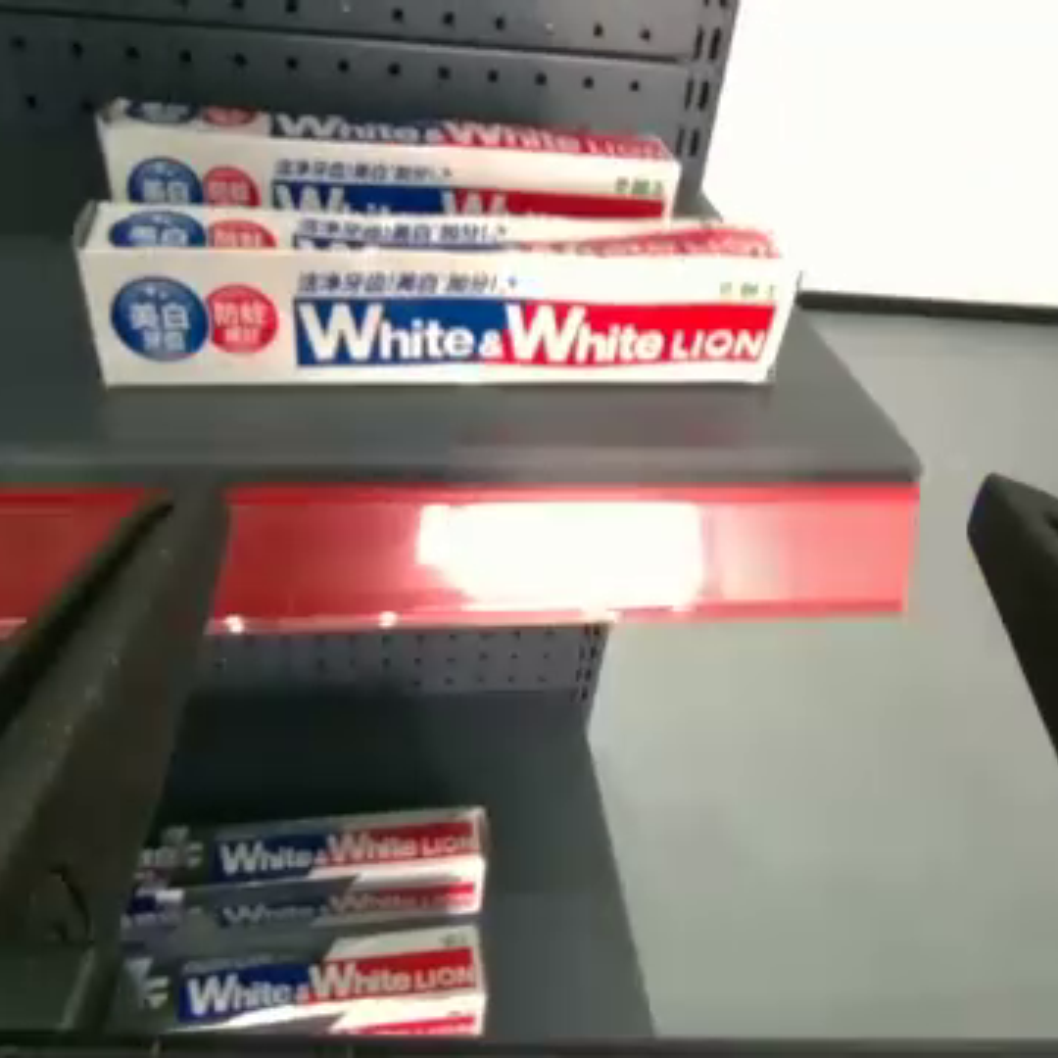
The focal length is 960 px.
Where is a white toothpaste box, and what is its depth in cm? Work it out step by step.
Location: (195, 157)
Opposite edges: (105, 150), (677, 180)
Size in the image = sqrt((677 - 105)**2 + (180 - 150)**2) = 573 px
Physical size ~ 21.2 cm
Depth = focal length * physical size / size in the image = 960 * 21.2 / 573 = 35.5 cm
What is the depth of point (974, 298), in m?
2.576
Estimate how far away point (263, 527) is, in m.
0.263
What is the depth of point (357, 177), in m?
0.356
